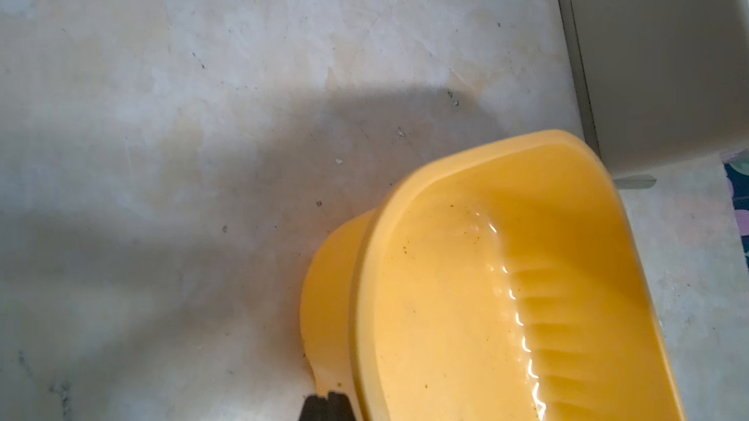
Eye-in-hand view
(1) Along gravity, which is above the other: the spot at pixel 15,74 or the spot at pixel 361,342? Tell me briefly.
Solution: The one that's higher is the spot at pixel 361,342.
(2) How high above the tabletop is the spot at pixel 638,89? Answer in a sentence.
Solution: Measured up from the tabletop, the spot at pixel 638,89 is at 3.9 cm.
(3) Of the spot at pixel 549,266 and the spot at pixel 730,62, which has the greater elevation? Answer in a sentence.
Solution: Of the spot at pixel 549,266 and the spot at pixel 730,62, the spot at pixel 730,62 is higher.
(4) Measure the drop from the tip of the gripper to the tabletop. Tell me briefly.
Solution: The tool tip's height over the tabletop is 5.1 cm.
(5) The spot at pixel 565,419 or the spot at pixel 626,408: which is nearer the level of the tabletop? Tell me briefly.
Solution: The one that's lower is the spot at pixel 565,419.
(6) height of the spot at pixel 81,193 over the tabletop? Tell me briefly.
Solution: The spot at pixel 81,193 is 0.0 cm above the tabletop.
